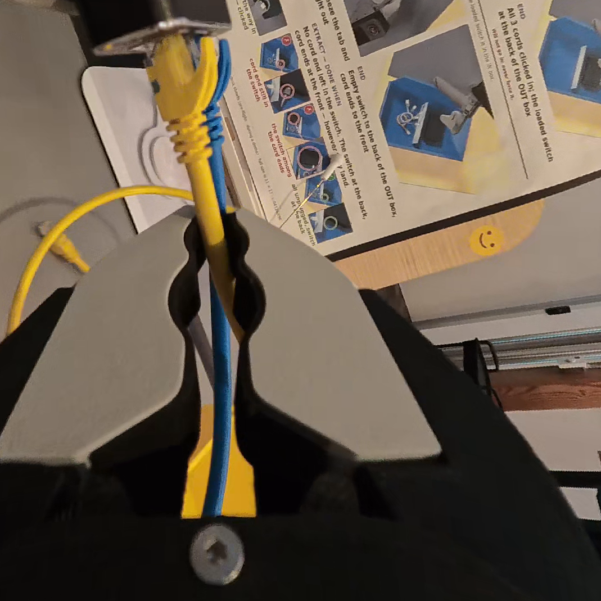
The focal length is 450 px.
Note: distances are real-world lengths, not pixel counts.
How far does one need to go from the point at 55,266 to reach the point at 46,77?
17.5cm

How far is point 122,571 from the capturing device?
0.167ft

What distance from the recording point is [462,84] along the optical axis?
35.6 cm

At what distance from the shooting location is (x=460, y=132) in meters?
0.37

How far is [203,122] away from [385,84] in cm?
29.7

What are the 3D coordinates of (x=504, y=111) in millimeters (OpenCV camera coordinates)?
(154, -149, 363)

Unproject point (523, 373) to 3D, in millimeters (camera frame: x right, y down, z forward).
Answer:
(1242, 377, 2962)

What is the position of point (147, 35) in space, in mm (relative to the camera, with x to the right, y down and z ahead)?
(-30, -52, 79)

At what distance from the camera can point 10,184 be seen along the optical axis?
314mm

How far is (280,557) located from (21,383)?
48 mm

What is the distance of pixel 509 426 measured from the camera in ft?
0.26

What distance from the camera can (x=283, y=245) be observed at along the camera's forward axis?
0.361ft

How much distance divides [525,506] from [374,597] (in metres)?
0.03

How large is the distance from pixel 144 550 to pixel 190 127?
8.5 centimetres

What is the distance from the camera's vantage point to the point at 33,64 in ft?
1.12

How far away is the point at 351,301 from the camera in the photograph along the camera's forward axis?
9.7 cm

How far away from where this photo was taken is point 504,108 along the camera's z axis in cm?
36.2
